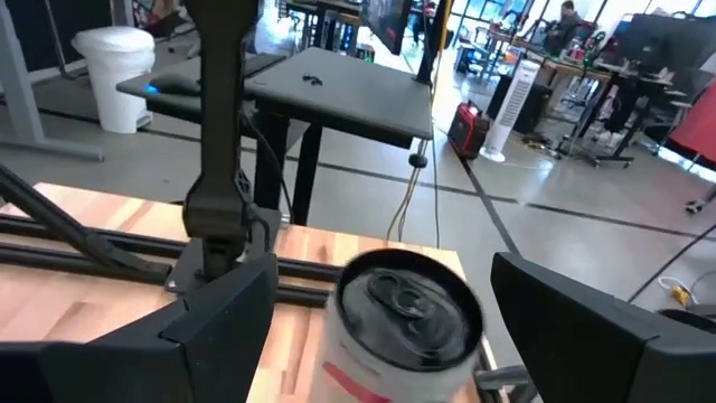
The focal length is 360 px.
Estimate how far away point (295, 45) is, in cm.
409.7
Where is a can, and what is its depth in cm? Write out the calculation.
Location: (404, 314)
Edge pixels: (323, 326), (481, 326)
Apparent size = 481 - 323 = 158 px
True size ~ 5.5 cm
Distance from the camera = focal length * true size / apparent size = 360 * 5.5 / 158 = 12.5 cm
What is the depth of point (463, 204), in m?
2.64
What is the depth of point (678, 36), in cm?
354.2
